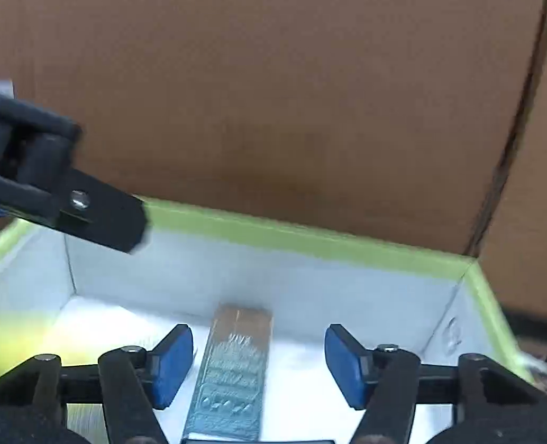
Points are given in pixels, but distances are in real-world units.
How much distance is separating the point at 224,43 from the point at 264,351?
18.7cm

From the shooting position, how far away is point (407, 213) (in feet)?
0.868

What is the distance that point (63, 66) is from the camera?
221mm

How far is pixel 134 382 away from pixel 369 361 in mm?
57

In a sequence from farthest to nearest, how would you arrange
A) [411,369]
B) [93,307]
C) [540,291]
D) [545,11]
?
1. [540,291]
2. [93,307]
3. [545,11]
4. [411,369]

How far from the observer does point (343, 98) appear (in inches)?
9.01

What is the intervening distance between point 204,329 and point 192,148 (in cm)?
12.3

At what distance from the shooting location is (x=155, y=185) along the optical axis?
26.3cm

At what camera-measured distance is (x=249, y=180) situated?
0.259 meters

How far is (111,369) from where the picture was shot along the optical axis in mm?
80

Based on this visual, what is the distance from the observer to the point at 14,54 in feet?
0.706

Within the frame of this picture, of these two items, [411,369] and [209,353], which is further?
[209,353]

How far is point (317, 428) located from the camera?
21.6cm

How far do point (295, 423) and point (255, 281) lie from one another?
94mm

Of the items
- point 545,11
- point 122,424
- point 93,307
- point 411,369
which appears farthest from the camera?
point 93,307

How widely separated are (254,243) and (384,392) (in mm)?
167

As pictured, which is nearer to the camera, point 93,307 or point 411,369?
point 411,369

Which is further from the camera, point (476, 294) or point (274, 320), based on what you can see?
point (274, 320)

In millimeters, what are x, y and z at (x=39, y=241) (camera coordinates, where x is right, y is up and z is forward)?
(-146, -11, 214)

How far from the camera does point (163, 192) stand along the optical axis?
0.265 m

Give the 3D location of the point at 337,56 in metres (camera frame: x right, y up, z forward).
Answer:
(0.038, 0.098, 0.217)

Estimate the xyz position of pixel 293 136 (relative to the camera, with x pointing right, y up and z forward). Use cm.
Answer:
(1.3, 5.4, 24.3)

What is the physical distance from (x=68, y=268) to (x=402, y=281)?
0.229 metres
